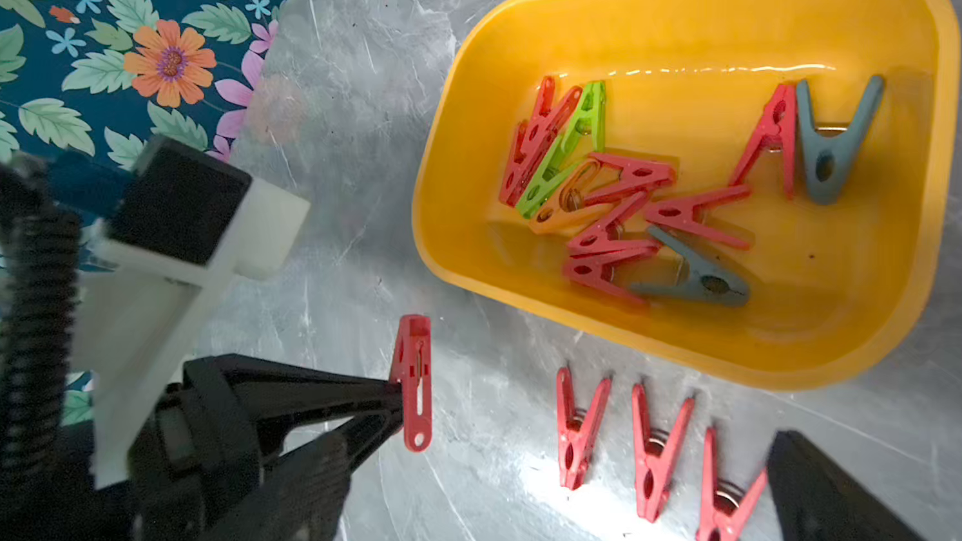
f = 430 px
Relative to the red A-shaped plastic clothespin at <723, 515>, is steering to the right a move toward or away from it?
Toward.

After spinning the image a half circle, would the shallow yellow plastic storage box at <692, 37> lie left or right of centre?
Left.

